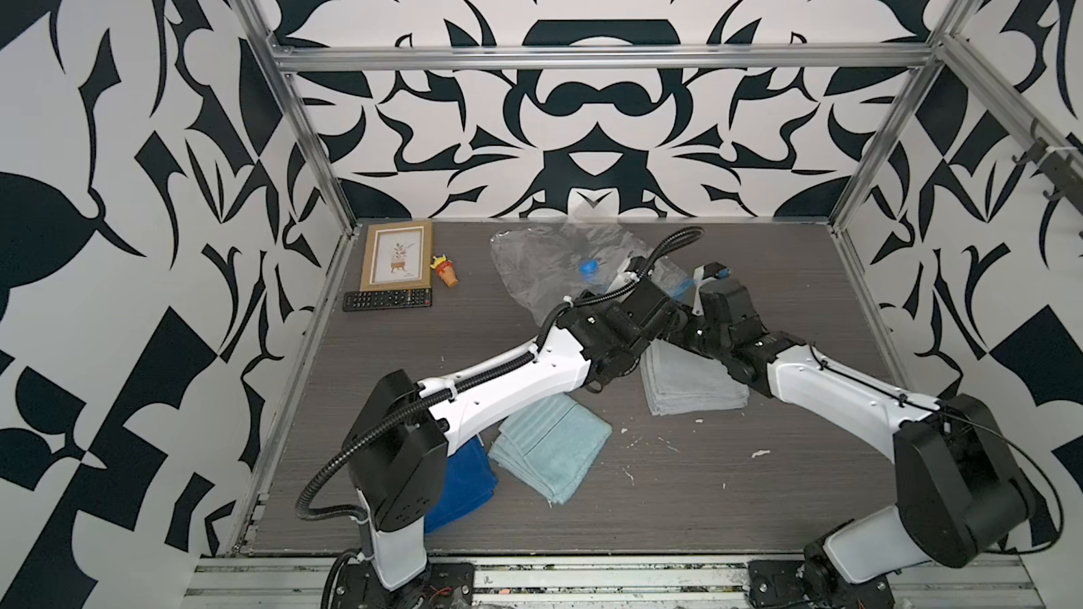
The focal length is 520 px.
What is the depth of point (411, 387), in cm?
47.2
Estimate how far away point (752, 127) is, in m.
1.089
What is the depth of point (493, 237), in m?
1.167
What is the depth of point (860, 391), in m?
0.533
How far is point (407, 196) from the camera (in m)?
1.214
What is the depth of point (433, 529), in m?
0.805
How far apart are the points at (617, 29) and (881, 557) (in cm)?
86.8
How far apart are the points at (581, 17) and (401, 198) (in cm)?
58.8
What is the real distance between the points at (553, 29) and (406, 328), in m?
0.641
